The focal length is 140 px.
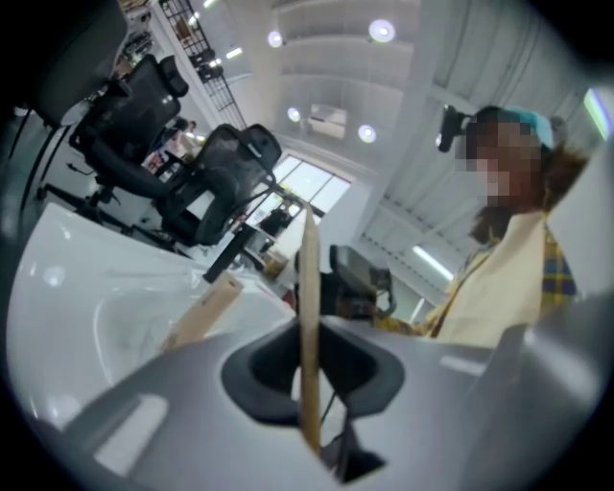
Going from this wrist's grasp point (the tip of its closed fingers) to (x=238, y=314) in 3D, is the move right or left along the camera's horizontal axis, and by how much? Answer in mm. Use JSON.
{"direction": "left", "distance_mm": 182}

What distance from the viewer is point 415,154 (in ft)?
4.475

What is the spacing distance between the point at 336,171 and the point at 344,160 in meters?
0.538

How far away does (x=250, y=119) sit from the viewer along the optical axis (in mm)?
4129

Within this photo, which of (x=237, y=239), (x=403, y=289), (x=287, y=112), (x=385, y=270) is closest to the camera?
(x=385, y=270)

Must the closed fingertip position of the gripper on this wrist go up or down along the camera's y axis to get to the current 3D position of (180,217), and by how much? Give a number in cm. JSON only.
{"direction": "up", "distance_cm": 20.9}

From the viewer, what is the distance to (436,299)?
3.024 m

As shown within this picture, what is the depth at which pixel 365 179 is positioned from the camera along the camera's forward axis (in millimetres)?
4710

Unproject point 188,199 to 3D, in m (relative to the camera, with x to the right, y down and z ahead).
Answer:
(-0.666, -0.251, 0.646)

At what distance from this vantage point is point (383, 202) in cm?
236.4

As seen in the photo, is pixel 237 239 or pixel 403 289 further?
pixel 403 289

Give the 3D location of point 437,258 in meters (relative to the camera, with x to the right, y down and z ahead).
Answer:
(2.517, 0.263, 2.259)

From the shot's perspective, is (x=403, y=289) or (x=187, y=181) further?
(x=403, y=289)

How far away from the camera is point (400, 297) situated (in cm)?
328.6

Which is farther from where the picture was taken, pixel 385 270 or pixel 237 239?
pixel 237 239

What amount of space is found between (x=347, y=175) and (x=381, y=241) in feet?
9.252

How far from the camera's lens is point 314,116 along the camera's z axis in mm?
3724

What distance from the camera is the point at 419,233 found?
214.4cm

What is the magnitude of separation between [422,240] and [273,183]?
2616mm

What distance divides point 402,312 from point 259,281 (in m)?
3.925

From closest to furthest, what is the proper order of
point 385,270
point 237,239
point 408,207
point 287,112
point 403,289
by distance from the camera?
1. point 385,270
2. point 237,239
3. point 408,207
4. point 403,289
5. point 287,112

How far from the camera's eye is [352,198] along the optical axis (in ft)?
14.993

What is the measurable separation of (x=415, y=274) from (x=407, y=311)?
39.65 inches

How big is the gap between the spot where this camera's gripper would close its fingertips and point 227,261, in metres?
0.295

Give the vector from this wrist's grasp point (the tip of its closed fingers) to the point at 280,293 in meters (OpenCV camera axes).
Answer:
(-0.742, 1.225, 3.506)

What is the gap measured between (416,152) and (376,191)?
85.3 centimetres

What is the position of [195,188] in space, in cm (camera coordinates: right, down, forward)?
(-63.9, -32.0, 66.0)
